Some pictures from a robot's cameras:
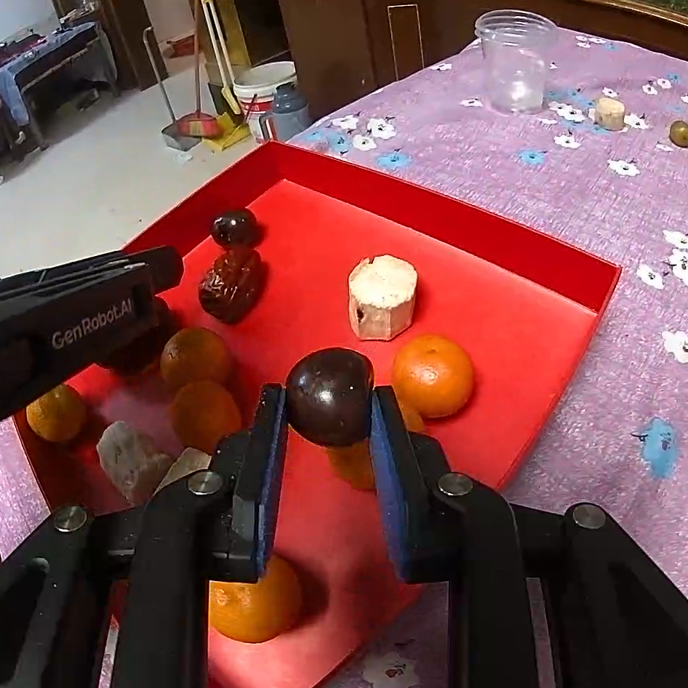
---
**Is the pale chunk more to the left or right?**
right

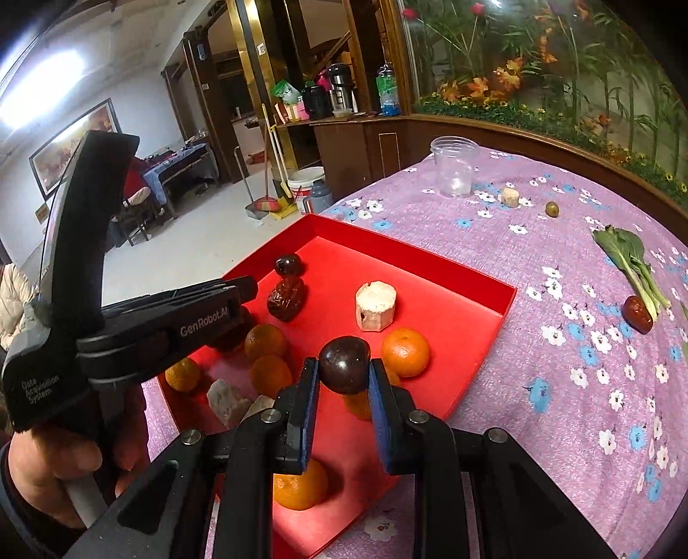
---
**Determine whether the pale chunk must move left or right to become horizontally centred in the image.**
left

